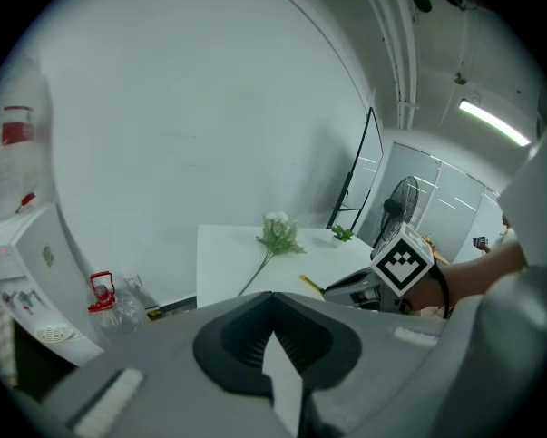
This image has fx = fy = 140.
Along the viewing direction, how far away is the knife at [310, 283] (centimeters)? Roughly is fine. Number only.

27

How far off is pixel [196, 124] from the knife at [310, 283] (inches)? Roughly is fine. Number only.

27

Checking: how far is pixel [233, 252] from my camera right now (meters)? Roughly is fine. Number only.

0.39

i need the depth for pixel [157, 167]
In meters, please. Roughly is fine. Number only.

0.42

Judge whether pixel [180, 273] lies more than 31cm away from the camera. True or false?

True

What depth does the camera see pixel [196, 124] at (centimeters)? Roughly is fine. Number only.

45

